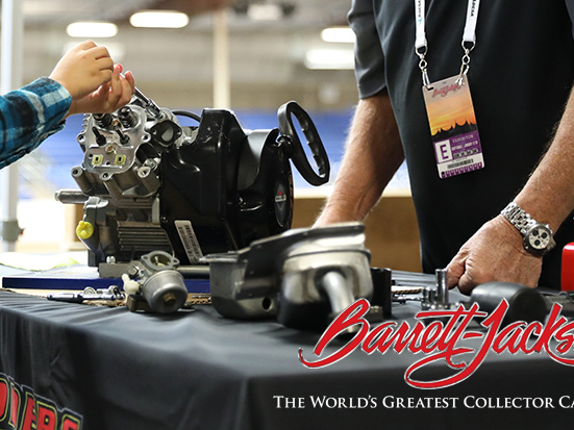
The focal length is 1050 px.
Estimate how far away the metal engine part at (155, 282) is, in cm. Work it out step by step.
Endpoints: (123, 289), (187, 289)
Real span ≈ 8.3 cm
Span in the image = 187 - 123 = 64 px
Depth = focal length * real span / span in the image = 1050 * 8.3 / 64 = 136.2 cm
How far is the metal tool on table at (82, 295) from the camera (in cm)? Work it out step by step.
Endpoints: (46, 294), (125, 294)
Real span ≈ 11.6 cm
Span in the image = 125 - 46 = 79 px
Depth = focal length * real span / span in the image = 1050 * 11.6 / 79 = 154.2 cm
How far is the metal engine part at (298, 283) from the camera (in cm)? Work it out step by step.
Endpoints: (211, 297), (370, 269)
Real span ≈ 17.6 cm
Span in the image = sqrt((370 - 211)^2 + (297 - 269)^2) = 161 px
Depth = focal length * real span / span in the image = 1050 * 17.6 / 161 = 114.8 cm
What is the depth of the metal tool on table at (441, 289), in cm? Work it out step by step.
Endpoints: (437, 269), (437, 310)
Real span ≈ 4.9 cm
Span in the image = 310 - 269 = 41 px
Depth = focal length * real span / span in the image = 1050 * 4.9 / 41 = 125.5 cm
